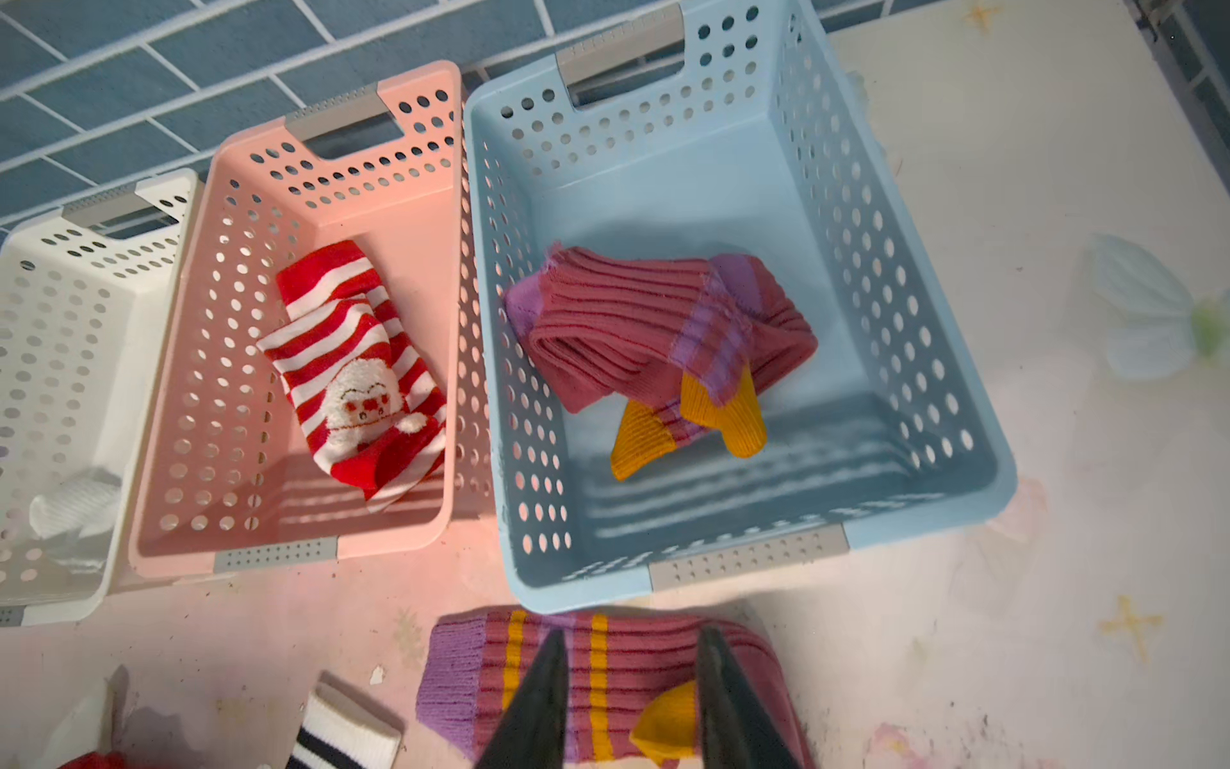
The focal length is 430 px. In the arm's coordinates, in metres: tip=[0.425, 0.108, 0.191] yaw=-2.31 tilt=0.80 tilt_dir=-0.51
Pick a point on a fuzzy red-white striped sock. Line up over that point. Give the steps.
Fuzzy red-white striped sock: pixel (365, 396)
Where the gripper would land: (689, 584)
Error right in the picture ≈ -0.196 m
Error up in the picture ≈ 0.104 m
Picture right, in the arm's axes = (cos(yaw), sin(yaw)) = (cos(-2.31), sin(-2.31)) = (-0.674, -0.739)
Picture up, in the arm's axes = (-sin(yaw), cos(yaw)) = (0.739, -0.674)
Move = error right · picture right + error up · picture up = -0.196 · (-0.674, -0.739) + 0.104 · (0.739, -0.674) = (0.209, 0.075) m
Goal = tip + move = (0.425, 0.108) + (0.209, 0.075) = (0.634, 0.183) m
Distance to move = √(0.209² + 0.075²) = 0.222 m
Lined up before the move (within 0.02 m)? 0.222 ≥ 0.02, so no
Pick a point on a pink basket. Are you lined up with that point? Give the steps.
Pink basket: pixel (237, 500)
Where the gripper would land: (689, 584)
Error right in the picture ≈ -0.312 m
Error up in the picture ≈ 0.046 m
Picture right, in the arm's axes = (cos(yaw), sin(yaw)) = (cos(-2.31), sin(-2.31)) = (-0.674, -0.739)
Picture up, in the arm's axes = (-sin(yaw), cos(yaw)) = (0.739, -0.674)
Move = error right · picture right + error up · picture up = -0.312 · (-0.674, -0.739) + 0.046 · (0.739, -0.674) = (0.244, 0.200) m
Goal = tip + move = (0.425, 0.108) + (0.244, 0.200) = (0.669, 0.308) m
Distance to move = √(0.244² + 0.200²) = 0.315 m
Lined up (within 0.02 m)? 0.315 ≥ 0.02, so no
